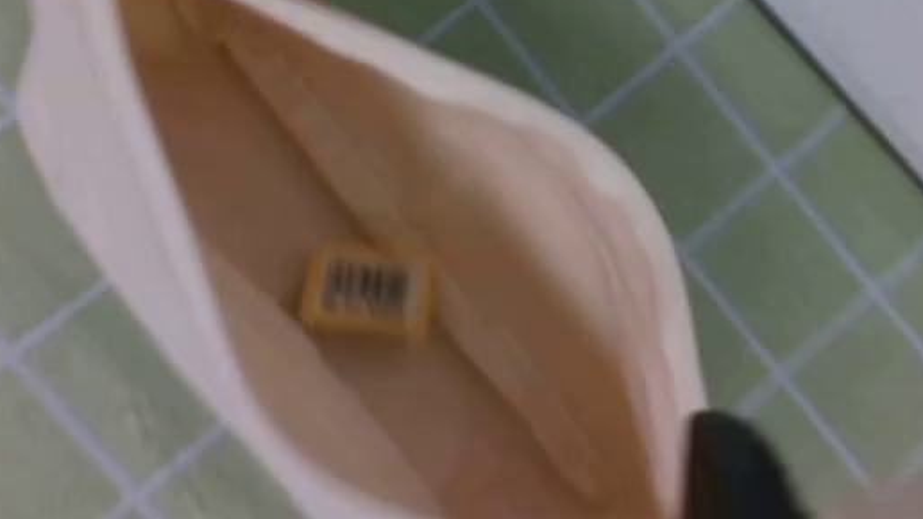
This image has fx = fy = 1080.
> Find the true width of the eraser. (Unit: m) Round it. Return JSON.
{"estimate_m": 0.02}
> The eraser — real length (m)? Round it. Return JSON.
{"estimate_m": 0.04}
